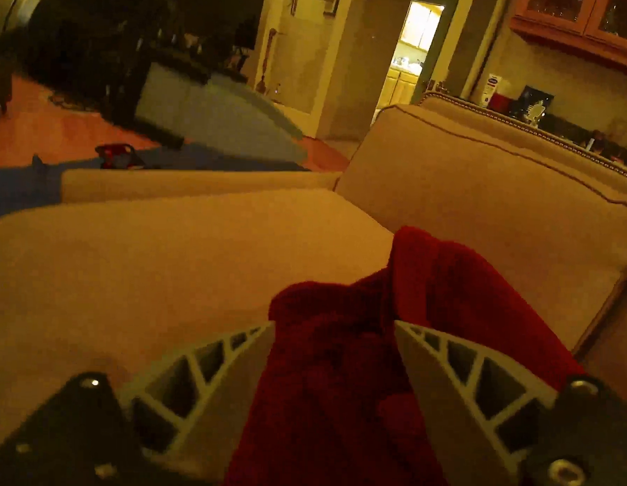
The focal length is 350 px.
Q1. Determine the distance from the spot at pixel (312, 47) to the spot at pixel (290, 181). Answer in centimetres. Roughly is fine. Format: JSON
A1. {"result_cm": 304}

Q2. Can you estimate how far the spot at pixel (129, 113) is from the spot at pixel (488, 113)? Answer in centimetres. Roughly is fine. Format: JSON
A2. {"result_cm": 91}

Q3. Which is further into the scene, the spot at pixel (312, 47) or the spot at pixel (290, 181)? Format: JSON
A3. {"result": "spot at pixel (312, 47)"}

Q4. Under 2 cm from the camera, the spot at pixel (588, 439)? Format: JSON
A4. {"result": false}

Q5. By what amount is the spot at pixel (575, 220) deeper than the spot at pixel (129, 113)? Answer in centimetres. Roughly is fine. Format: JSON
A5. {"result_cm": 35}

